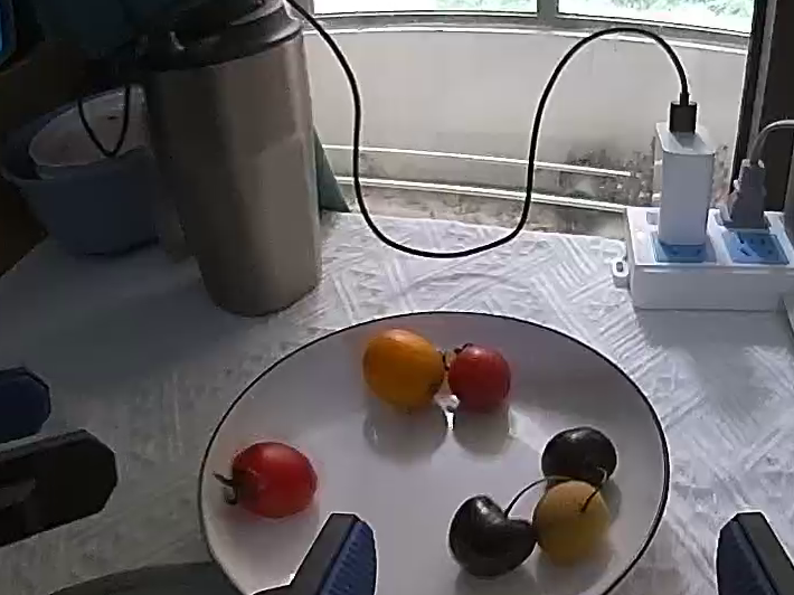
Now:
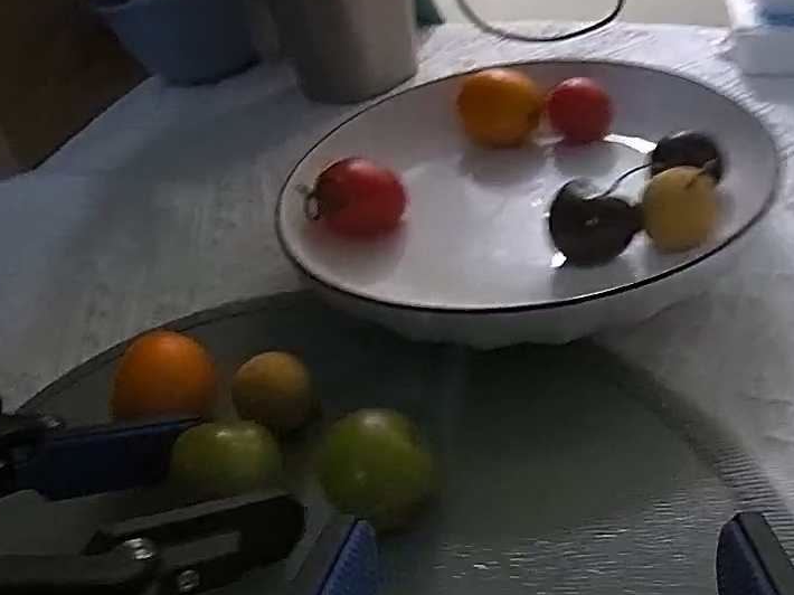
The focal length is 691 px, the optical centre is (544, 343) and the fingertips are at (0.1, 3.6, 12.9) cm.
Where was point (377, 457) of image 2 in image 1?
out of view
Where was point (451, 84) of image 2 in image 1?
[356, 338]
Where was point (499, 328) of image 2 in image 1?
out of view
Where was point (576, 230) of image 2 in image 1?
[477, 548]
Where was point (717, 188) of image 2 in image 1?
[607, 492]
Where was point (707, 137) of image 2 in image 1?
[600, 432]
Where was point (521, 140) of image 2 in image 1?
[424, 404]
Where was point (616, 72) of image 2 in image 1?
[515, 330]
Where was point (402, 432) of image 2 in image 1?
out of view
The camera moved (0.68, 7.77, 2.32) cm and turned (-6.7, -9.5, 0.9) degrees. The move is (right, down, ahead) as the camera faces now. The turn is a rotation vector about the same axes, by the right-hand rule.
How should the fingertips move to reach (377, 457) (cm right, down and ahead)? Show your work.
Same point in image 1: out of view, so can't triangulate
Estimated depth ~ 15.6 cm
Right of the camera ~ -3.9 cm
Down from the camera ~ 2.7 cm
Offset = (right, down, depth) - fingertips = (-3.9, 2.7, 15.6) - (0.1, 3.6, 12.9) = (-4.0, -0.9, 2.7) cm
Between the fingers? no
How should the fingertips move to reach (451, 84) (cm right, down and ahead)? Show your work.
Same point in image 1: (356, 338)
Lens distortion: too large to triangulate
Estimated depth ~ 29.5 cm
Right of the camera ~ -4.2 cm
Down from the camera ~ -11.7 cm
Offset = (right, down, depth) - fingertips = (-4.2, -11.7, 29.5) - (0.1, 3.6, 12.9) = (-4.3, -15.3, 16.6) cm
Between the fingers? no
